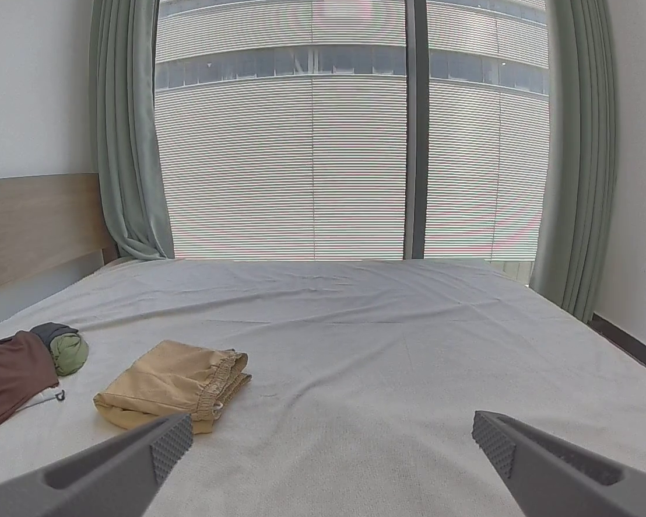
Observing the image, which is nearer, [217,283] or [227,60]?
[217,283]

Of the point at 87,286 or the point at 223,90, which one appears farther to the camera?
the point at 223,90

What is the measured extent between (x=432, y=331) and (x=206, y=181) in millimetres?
1306

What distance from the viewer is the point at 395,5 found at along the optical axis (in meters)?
1.259

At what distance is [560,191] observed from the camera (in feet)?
4.206

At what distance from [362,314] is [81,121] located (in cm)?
165.1

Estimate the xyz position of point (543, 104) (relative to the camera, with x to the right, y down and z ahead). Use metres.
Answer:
(1.177, -0.832, 1.281)

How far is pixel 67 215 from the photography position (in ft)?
3.738

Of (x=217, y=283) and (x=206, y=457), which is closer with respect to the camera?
(x=206, y=457)

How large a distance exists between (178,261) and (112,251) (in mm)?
396

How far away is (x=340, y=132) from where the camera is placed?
1.453m

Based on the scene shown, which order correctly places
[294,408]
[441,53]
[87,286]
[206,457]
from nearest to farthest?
1. [206,457]
2. [294,408]
3. [87,286]
4. [441,53]

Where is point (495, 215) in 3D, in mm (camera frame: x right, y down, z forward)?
(914, -231, 1459)

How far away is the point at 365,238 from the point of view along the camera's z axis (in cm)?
159.6

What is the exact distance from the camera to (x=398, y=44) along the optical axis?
1326mm

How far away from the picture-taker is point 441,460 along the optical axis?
1.182 feet

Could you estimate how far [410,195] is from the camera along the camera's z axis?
150.0 centimetres

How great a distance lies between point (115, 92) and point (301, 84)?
945 millimetres

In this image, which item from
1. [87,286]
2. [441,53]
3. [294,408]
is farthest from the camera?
[441,53]

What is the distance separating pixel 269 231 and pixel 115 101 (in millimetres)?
1053

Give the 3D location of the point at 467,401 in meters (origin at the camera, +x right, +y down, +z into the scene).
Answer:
(0.259, 0.257, 0.477)

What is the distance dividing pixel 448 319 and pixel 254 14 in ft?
5.409

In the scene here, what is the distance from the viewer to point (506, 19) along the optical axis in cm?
120.0
